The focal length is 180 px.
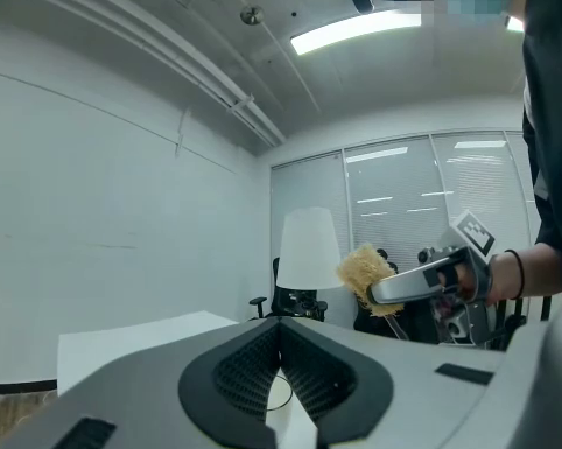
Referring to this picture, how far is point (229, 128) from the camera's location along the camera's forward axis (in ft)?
7.597

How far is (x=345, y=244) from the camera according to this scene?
1.991 metres

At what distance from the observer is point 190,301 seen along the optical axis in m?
1.555

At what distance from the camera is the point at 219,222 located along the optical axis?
6.589 feet

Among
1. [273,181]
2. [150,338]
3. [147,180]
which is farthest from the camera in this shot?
[273,181]

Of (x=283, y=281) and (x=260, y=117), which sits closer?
(x=283, y=281)

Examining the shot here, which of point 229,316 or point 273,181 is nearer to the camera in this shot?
point 229,316

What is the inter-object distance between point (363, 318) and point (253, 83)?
3.204 metres

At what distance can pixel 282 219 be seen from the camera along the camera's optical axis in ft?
7.997

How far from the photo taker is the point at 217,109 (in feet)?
7.038

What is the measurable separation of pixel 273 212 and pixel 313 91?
2.110 meters

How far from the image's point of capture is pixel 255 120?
2126 mm

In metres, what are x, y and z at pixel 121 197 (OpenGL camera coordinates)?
(-1.273, 0.229, -1.113)

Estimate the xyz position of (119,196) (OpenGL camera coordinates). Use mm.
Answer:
(-1284, 237, -1096)

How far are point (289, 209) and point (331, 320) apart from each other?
152.4 cm

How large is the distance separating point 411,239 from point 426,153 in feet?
3.415

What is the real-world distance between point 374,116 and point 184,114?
7.753ft

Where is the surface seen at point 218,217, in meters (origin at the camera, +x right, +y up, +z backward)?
(-0.734, 0.086, -1.999)

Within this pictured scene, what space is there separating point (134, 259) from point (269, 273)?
1.690m

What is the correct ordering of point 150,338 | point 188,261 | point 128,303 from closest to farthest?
1. point 150,338
2. point 128,303
3. point 188,261

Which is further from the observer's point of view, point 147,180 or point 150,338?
point 147,180

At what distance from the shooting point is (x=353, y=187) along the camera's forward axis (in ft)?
6.671

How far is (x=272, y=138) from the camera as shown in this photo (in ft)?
8.165
